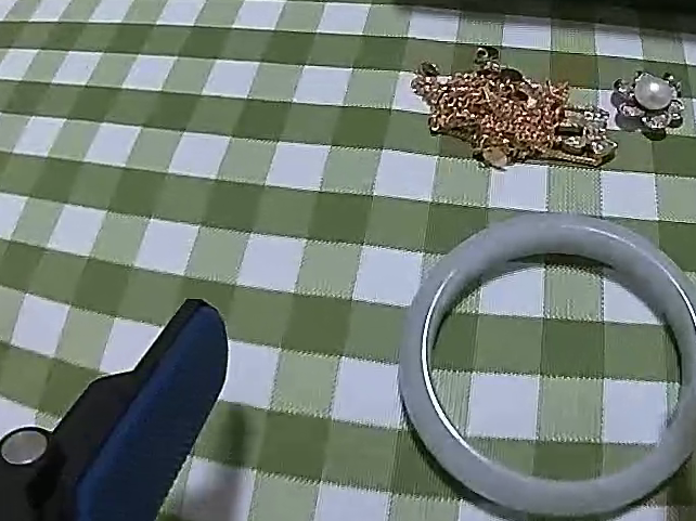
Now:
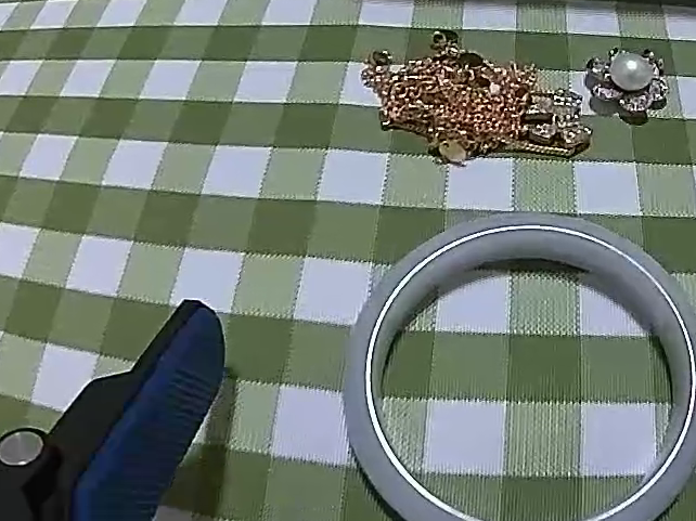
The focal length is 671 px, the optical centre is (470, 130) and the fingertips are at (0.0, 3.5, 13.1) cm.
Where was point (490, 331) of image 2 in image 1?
[526, 315]
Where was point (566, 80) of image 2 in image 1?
[595, 98]
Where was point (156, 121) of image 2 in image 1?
[219, 117]
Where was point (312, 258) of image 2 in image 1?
[370, 246]
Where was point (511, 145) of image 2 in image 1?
[546, 154]
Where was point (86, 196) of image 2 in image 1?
[152, 182]
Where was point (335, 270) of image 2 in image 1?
[390, 257]
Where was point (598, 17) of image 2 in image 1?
[624, 41]
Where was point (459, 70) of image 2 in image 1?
[501, 84]
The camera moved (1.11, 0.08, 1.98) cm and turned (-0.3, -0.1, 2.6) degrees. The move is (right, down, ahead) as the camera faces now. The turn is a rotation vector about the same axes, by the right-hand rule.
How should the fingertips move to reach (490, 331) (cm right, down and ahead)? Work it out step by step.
Same point in image 1: (526, 315)
Lens distortion: small
With the camera's turn undone = (526, 315) rotated by (0.3, 0.1, -2.6) degrees = (535, 309)
Disparity in x = 535 − 490 = 45 px
Pixels from centre = 535 − 470 = 65 px
Depth = (focal length × move right − pixels from centre × move ahead) / disparity = (671 × 1.11 − 65 × 1.98) / 45 = (744.81 − 128.7) / 45 = 616.11 / 45 = 13.7 cm
Right of the camera = (x − centre x) × depth / focal length = (490 − 470) × 13.7 / 671 = 0.4 cm
Down from the camera = (y − centre y) × depth / focal length = (331 − 130) × 13.7 / 671 = 4.1 cm
Offset = (right, down, depth) − fingertips = (0.4, 4.1, 13.7) − (0.0, 3.5, 13.1) = (0.4, 0.6, 0.6) cm
Between the fingers? yes
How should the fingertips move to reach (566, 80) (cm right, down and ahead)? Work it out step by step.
Same point in image 1: (595, 98)
Lens distortion: small
With the camera's turn undone = (595, 98) rotated by (0.3, 0.1, -2.6) degrees = (595, 89)
Disparity in x = 595 − 566 = 29 px
Pixels from centre = 595 − 470 = 125 px
Depth = (focal length × move right − pixels from centre × move ahead) / disparity = (671 × 1.11 − 125 × 1.98) / 29 = (744.81 − 247.5) / 29 = 497.31 / 29 = 17.1 cm
Right of the camera = (x − centre x) × depth / focal length = (566 − 470) × 17.1 / 671 = 2.4 cm
Down from the camera = (y − centre y) × depth / focal length = (80 − 130) × 17.1 / 671 = -1.3 cm
Offset = (right, down, depth) − fingertips = (2.4, -1.3, 17.1) − (0.0, 3.5, 13.1) = (2.4, -4.8, 4.0) cm
Between the fingers? no
